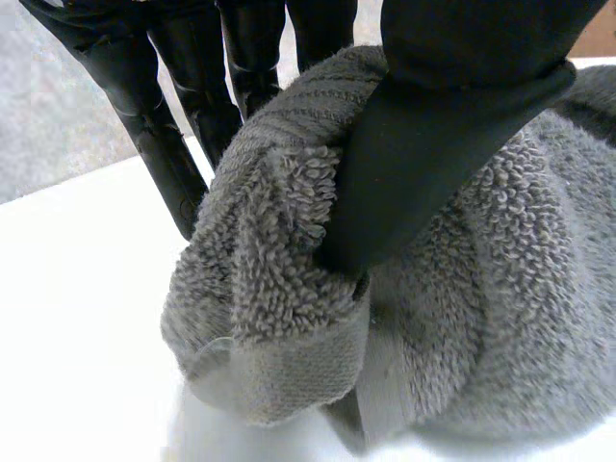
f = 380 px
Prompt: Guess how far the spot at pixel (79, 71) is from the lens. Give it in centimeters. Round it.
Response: approximately 60 cm

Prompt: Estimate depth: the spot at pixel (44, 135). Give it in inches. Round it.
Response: approximately 24 in

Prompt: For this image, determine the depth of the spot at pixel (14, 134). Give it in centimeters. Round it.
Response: approximately 58 cm

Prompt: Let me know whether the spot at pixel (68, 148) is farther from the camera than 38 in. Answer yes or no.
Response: no

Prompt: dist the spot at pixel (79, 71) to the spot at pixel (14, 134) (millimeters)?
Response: approximately 140 mm

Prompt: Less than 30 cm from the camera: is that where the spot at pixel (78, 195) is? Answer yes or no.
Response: no

